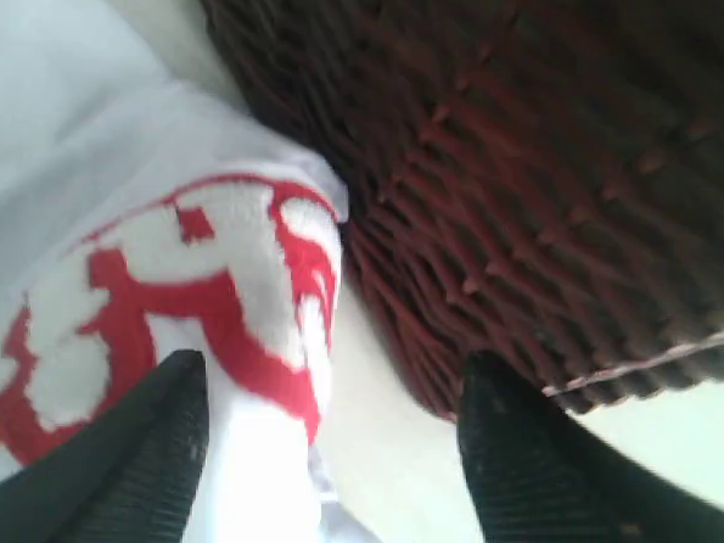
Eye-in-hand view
The three-part move needed to put the fingertips on the basket located at (551, 73) is 4.6 cm to the right, 5.8 cm up and 2.6 cm forward.
